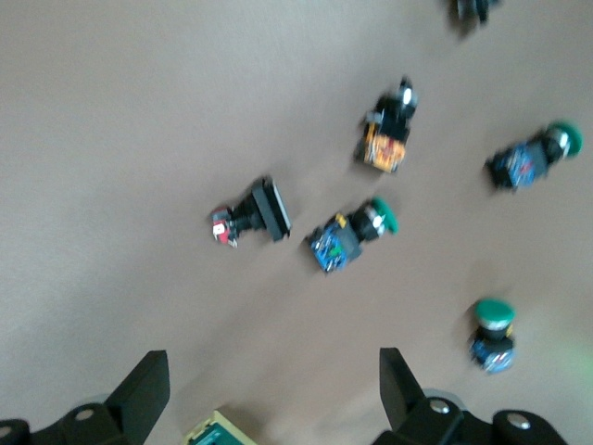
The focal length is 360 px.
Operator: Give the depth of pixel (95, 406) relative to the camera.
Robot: 0.107 metres
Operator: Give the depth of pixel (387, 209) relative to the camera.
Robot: 0.311 metres
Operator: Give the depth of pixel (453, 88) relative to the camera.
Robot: 0.329 metres
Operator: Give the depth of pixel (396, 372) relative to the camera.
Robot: 0.126 metres
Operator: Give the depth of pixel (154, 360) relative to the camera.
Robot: 0.137 metres
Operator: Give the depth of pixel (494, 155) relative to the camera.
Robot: 0.356 metres
